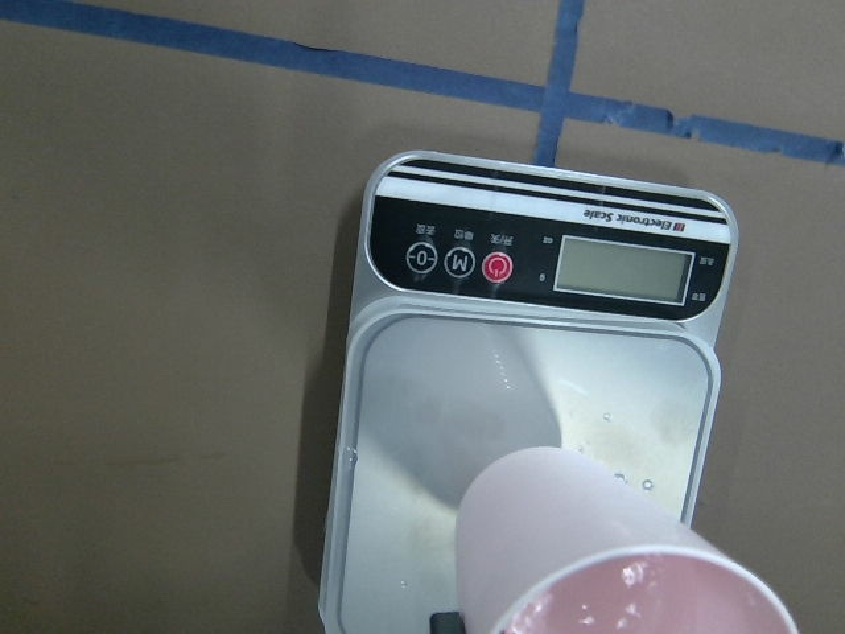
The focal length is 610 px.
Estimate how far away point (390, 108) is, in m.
0.235
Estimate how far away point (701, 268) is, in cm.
24.2
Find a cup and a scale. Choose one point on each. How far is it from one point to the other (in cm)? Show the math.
Cup: at (568, 551), depth ≈ 14.7 cm
Scale: at (538, 307), depth ≈ 23.7 cm
Difference in the image plane ≈ 6.1 cm
Depth difference = 23.7 − 14.7 = 9.0 cm
Total distance = √(difference in the image plane² + depth difference²) = √(6.1² + 9.0²) = 10.9 cm
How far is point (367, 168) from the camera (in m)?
0.239
